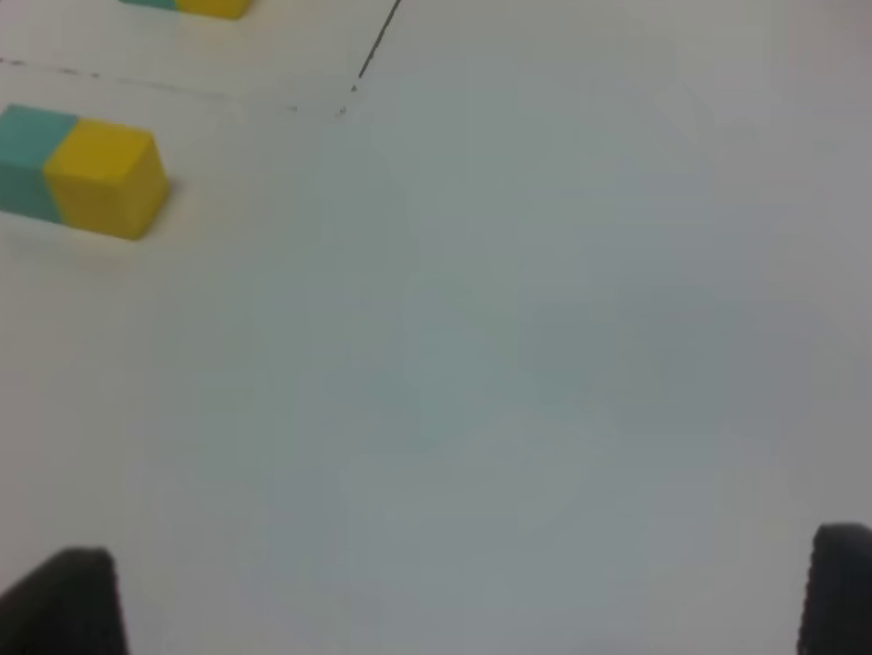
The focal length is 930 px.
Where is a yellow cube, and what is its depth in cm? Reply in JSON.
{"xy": [104, 172], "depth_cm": 45.0}
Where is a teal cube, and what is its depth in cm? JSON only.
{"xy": [16, 146], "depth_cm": 45.9}
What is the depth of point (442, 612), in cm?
35.7
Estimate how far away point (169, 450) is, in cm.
39.8
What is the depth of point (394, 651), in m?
0.348
